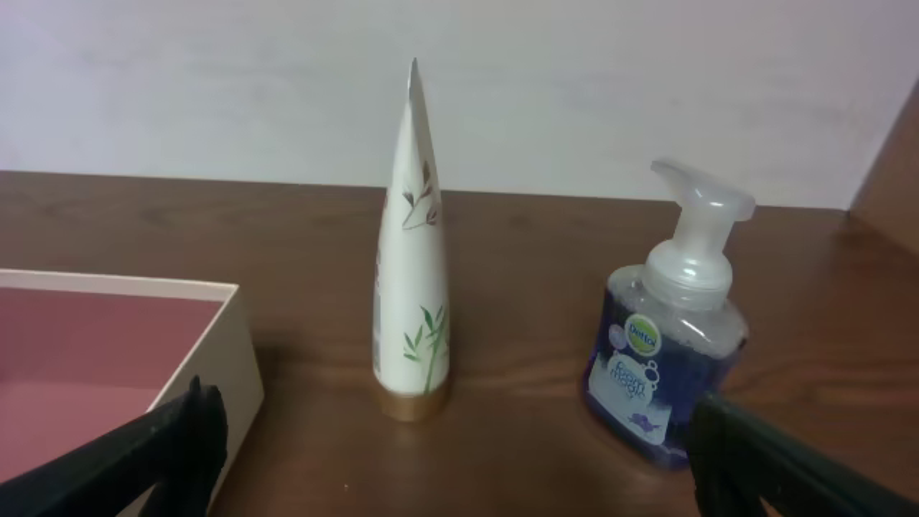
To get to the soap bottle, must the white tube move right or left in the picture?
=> right
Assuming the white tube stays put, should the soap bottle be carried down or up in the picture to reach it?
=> up
